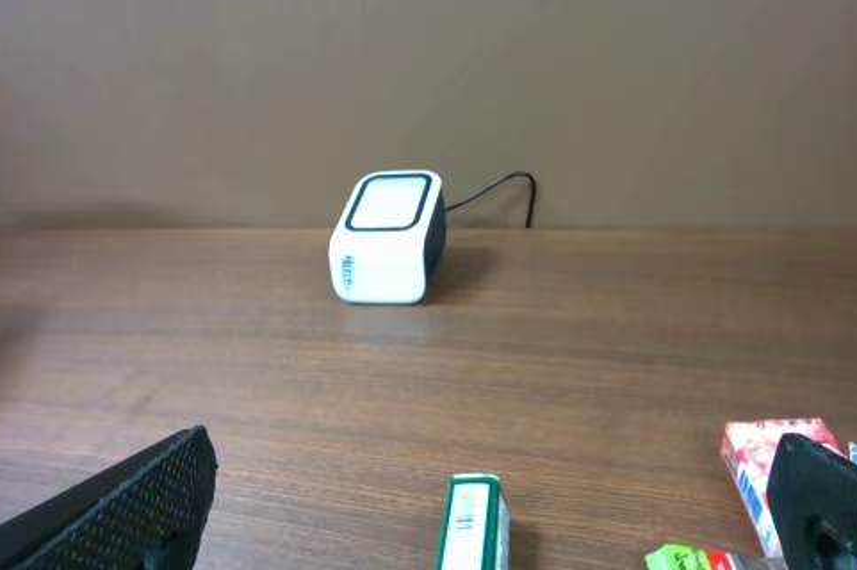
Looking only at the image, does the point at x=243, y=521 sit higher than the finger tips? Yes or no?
no
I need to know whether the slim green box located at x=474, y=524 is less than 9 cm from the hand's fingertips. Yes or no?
no
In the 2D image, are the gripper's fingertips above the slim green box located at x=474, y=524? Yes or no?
yes
